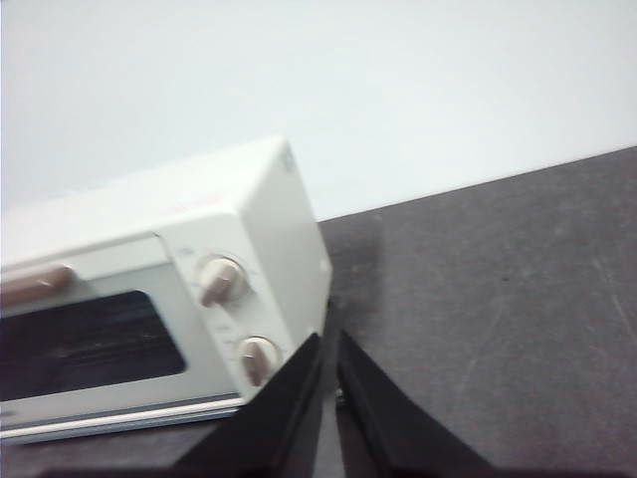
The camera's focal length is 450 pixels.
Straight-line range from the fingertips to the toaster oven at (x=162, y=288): 257mm.
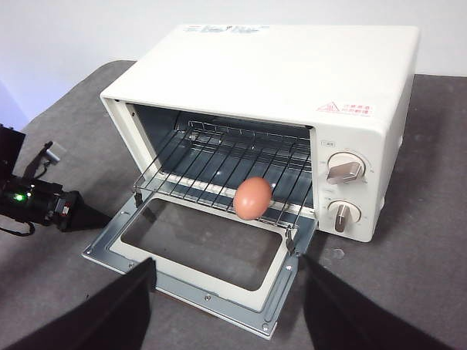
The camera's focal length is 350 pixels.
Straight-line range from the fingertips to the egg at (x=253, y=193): 300mm.
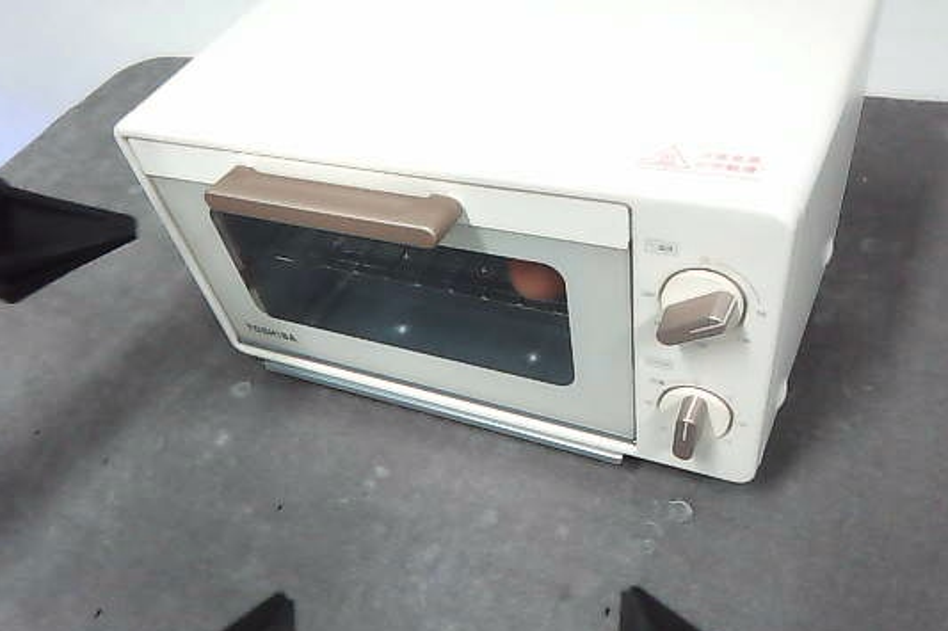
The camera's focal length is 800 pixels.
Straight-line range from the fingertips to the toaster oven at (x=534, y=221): 265mm.
